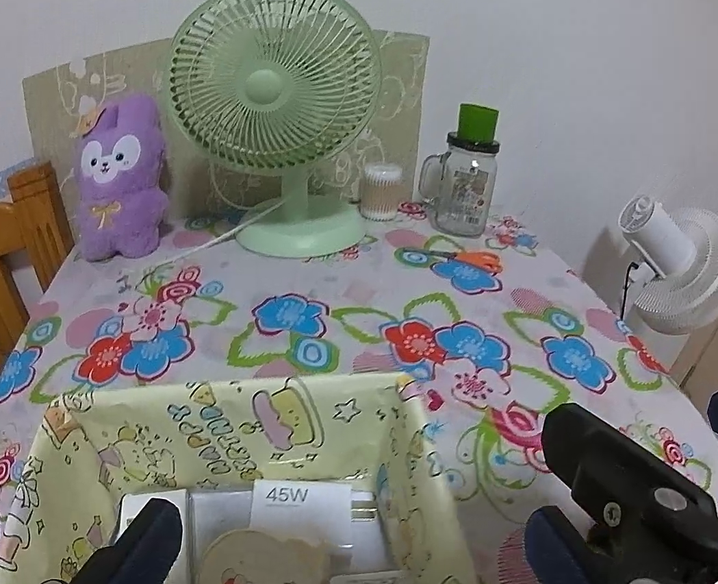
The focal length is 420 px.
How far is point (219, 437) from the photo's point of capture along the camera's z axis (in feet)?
0.67

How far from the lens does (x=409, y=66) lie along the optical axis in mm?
575

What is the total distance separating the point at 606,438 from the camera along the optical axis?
7.4 cm

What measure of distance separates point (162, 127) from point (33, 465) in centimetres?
51.6

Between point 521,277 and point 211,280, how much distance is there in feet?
1.22

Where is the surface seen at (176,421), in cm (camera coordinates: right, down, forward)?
(-9.3, 6.3, 19.2)

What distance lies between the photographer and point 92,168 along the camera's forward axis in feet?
1.50

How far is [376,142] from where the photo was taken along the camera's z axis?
24.88 inches

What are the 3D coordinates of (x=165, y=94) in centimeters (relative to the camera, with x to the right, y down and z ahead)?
(-19.4, -21.8, 37.5)

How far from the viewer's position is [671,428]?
1.001 ft

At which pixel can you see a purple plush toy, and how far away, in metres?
[119,177], 0.463 metres

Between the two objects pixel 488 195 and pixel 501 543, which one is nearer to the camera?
pixel 501 543

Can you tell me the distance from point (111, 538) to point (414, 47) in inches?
26.61

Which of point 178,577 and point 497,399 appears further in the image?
point 497,399

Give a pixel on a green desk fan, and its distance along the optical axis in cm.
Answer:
(276, 109), 37.2 cm

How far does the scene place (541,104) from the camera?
64.4cm

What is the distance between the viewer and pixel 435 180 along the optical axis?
58.3 cm

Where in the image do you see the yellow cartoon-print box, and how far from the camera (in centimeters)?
(414, 445), 18.0 centimeters

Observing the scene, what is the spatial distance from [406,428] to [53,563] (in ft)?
0.61

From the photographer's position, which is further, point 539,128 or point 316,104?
point 539,128

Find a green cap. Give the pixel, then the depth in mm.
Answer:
[478, 123], 509 mm
